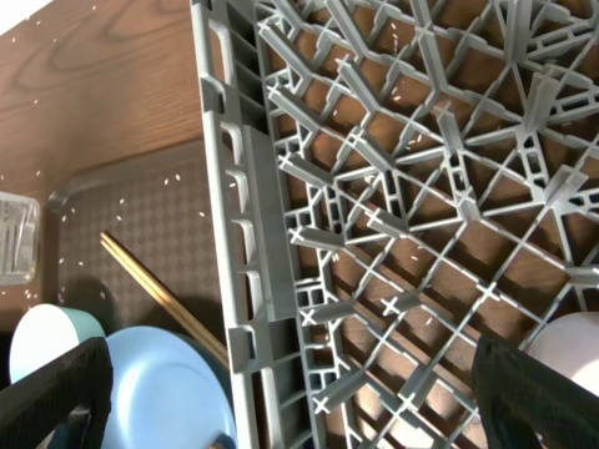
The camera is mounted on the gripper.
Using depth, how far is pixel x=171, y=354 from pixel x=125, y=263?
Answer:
roughly 0.123 metres
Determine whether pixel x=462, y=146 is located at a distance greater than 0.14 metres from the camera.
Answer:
yes
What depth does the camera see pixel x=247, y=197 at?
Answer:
roughly 0.319 metres
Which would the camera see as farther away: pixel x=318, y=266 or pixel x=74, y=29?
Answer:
pixel x=74, y=29
